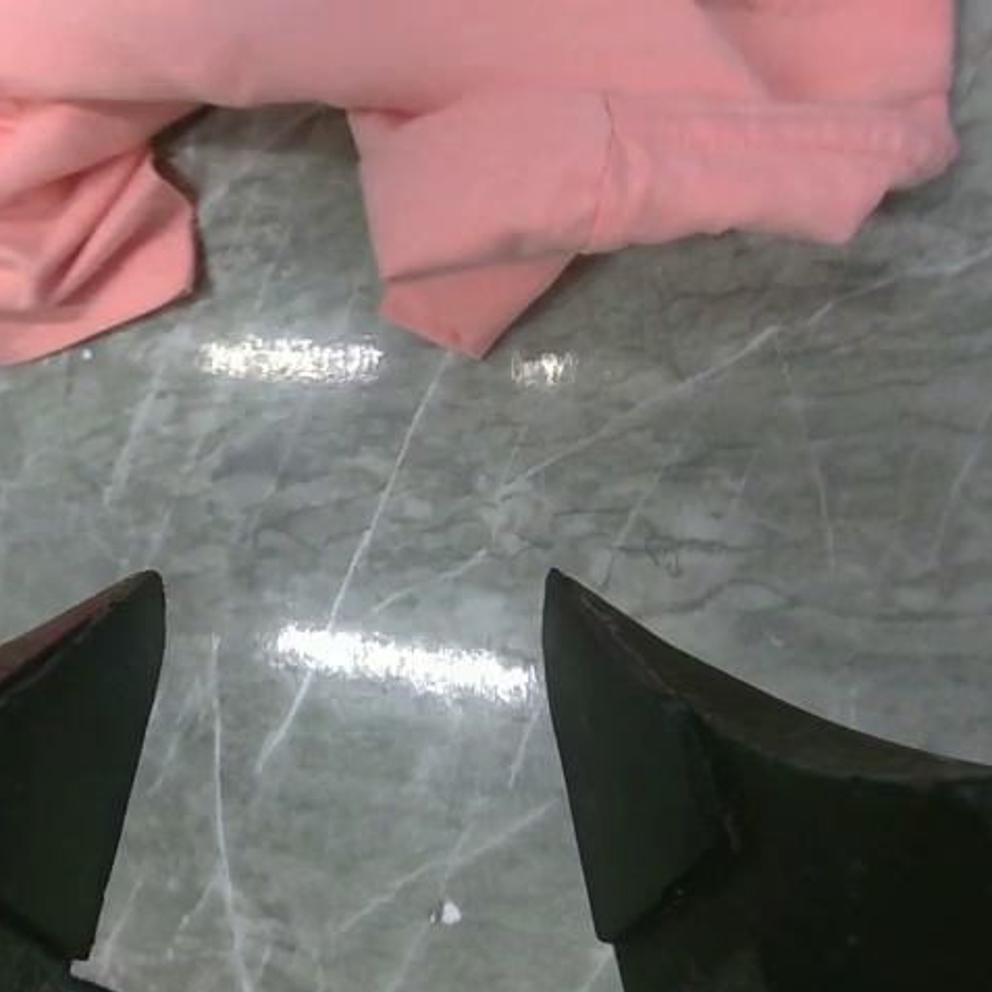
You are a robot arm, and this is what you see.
Operator: hand lined up w/ the pink cloth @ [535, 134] to within 4.1 centimeters?
a) No
b) Yes
Robot: a
Operator: What advance is still needed to bring the fingertips level with the pink cloth?
a) 9.2 centimeters
b) 14.2 centimeters
c) 6.0 centimeters
Robot: a
